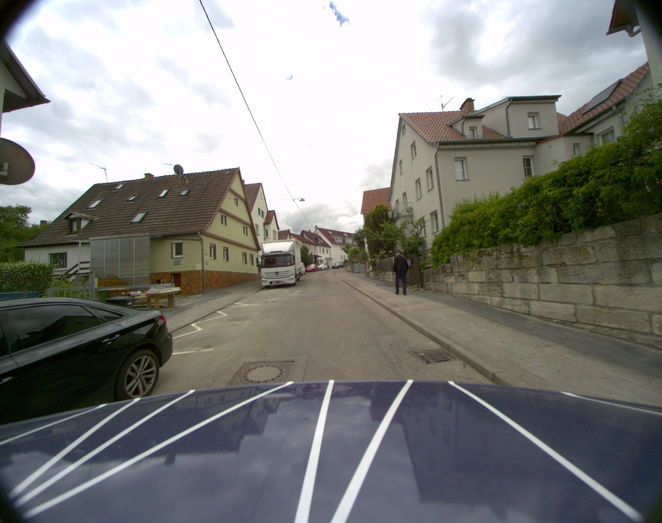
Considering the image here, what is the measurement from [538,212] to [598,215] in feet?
3.41

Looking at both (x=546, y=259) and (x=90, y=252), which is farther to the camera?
(x=90, y=252)

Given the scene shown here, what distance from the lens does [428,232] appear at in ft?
49.5

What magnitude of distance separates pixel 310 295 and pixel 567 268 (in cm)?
983

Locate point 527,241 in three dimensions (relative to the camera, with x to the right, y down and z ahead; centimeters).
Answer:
(392, -44, 468)

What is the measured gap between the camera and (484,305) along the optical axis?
19.6 ft

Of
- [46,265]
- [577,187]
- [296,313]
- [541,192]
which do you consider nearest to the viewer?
[577,187]

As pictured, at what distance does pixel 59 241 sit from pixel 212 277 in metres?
11.2

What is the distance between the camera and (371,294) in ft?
35.1

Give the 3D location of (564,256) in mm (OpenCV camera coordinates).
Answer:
(3926, -123, 3937)

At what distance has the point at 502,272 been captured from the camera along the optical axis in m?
5.33

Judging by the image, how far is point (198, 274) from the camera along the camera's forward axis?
15441 millimetres

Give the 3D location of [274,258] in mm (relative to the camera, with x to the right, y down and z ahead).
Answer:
(-4357, -412, 17453)

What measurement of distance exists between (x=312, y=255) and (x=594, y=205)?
51.8 m

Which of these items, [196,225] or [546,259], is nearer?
[546,259]

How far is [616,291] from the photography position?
128 inches

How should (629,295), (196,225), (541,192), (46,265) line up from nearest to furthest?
1. (629,295)
2. (541,192)
3. (46,265)
4. (196,225)

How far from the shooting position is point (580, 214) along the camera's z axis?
357 cm

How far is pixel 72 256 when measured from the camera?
16.4 m

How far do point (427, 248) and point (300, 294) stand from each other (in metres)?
8.89

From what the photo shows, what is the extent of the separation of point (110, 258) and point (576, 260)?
68.7 ft

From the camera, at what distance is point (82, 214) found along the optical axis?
19.0m

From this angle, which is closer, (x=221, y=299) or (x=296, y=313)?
(x=296, y=313)
